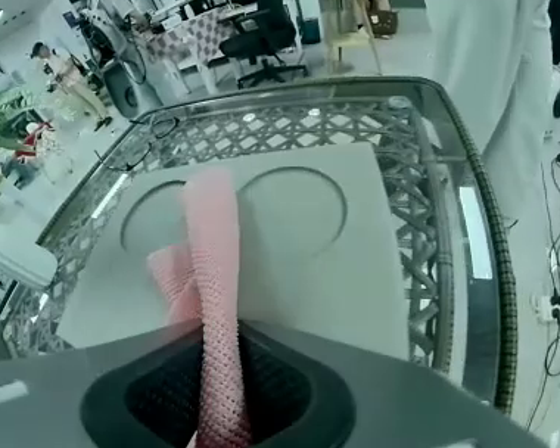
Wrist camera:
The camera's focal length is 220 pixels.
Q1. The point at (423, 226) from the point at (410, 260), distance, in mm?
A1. 35 millimetres

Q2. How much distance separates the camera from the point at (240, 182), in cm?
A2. 16.9 centimetres

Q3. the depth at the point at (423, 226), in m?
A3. 0.191 metres

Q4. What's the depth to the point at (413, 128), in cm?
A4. 25.5 centimetres

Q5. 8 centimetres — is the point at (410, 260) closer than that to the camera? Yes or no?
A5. no

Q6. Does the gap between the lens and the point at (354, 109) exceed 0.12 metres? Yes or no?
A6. yes

